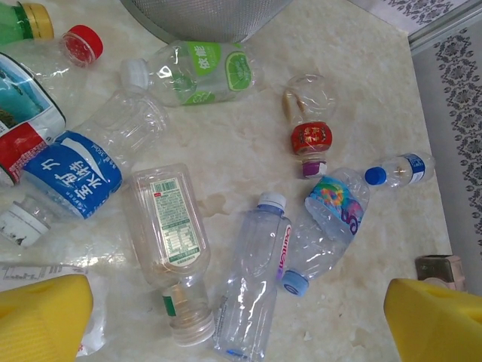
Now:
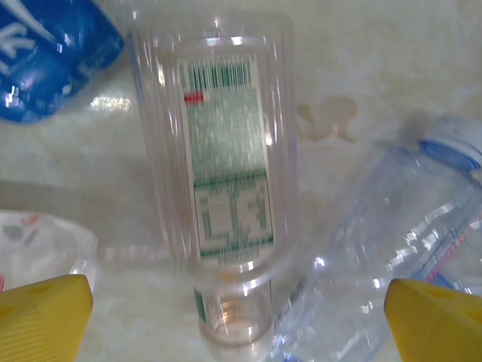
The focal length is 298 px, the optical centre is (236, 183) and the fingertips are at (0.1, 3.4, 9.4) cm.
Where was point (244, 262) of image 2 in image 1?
[188, 262]
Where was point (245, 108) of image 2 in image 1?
[176, 196]
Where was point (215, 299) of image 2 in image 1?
[178, 292]
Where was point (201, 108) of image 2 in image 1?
[160, 198]
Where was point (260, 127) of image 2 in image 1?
[183, 203]
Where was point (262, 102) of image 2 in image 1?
[182, 193]
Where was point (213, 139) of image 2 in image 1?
[167, 209]
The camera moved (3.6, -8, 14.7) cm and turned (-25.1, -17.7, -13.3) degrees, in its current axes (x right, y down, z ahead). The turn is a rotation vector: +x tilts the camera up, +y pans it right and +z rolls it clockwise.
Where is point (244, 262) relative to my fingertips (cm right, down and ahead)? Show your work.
Same point in image 1: (188, 262)
Lens distortion: small
Corrected for the turn = (188, 262) rotated by (25.1, 17.7, 13.3) degrees = (280, 127)
Parallax in y = 127 - 262 = -135 px
Pixels from centre = 127 - 183 = -56 px
Depth = (focal length * move down - pixels from centre * move ahead) / parallax = (298 * (-8) - (-56) * 14.7) / (-135) = (-2384 - (-823.2)) / (-135) = -1560.8 / (-135) = 11.6 cm
Right of the camera = (x - centre x) * depth / focal length = (244 - 236) * 11.6 / 298 = 0.3 cm
Down from the camera = (y - centre y) * depth / focal length = (262 - 183) * 11.6 / 298 = 3.1 cm
Offset = (right, down, depth) - fingertips = (0.3, 3.1, 11.6) - (0.1, 3.4, 9.4) = (0.2, -0.3, 2.2) cm
Would the fingertips close on that exact spot? no
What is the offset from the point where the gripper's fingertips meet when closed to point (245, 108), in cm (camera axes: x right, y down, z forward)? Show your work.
Same point in image 1: (176, 196)
Lens distortion: small
Corrected for the turn = (176, 196) rotated by (25.1, 17.7, 13.3) degrees = (283, 55)
Parallax in y = 55 - 108 = -53 px
Pixels from centre = 55 - 183 = -128 px
Depth = (focal length * move down - pixels from centre * move ahead) / parallax = (298 * (-8) - (-128) * 14.7) / (-53) = (-2384 - (-1881.6)) / (-53) = -502.4 / (-53) = 9.5 cm
Right of the camera = (x - centre x) * depth / focal length = (245 - 236) * 9.5 / 298 = 0.3 cm
Down from the camera = (y - centre y) * depth / focal length = (108 - 183) * 9.5 / 298 = -2.4 cm
Offset = (right, down, depth) - fingertips = (0.3, -2.4, 9.5) - (0.1, 3.4, 9.4) = (0.2, -5.8, 0.1) cm
Would the fingertips close on that exact spot? no
